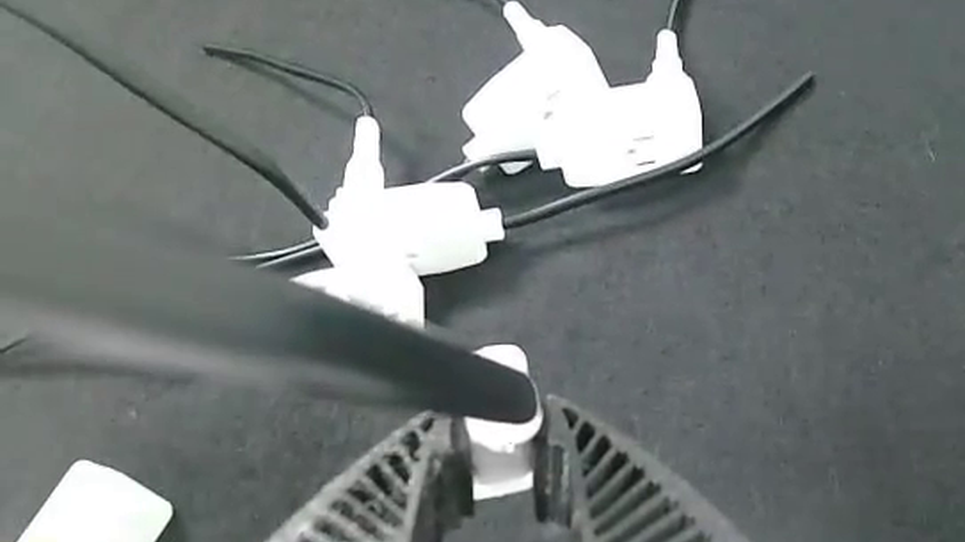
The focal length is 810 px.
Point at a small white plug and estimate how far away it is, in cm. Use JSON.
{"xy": [555, 71], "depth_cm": 27.8}
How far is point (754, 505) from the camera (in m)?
0.23
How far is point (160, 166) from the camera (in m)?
0.34
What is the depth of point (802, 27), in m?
0.30
